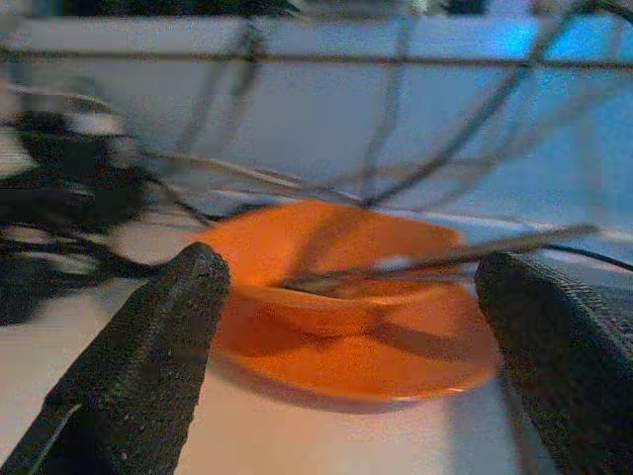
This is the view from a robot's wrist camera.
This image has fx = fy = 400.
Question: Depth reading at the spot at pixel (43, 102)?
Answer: Roughly 508 millimetres.

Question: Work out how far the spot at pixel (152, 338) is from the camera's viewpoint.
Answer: Roughly 65 millimetres.

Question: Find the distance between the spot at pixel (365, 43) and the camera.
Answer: Roughly 395 millimetres.

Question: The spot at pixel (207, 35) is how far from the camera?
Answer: Roughly 439 millimetres.

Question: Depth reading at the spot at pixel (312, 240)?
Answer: Roughly 364 millimetres.

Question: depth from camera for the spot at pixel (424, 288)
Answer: Roughly 240 millimetres.

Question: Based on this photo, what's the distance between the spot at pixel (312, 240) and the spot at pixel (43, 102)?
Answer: Roughly 414 millimetres.

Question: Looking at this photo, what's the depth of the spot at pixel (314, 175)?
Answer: Roughly 467 millimetres.

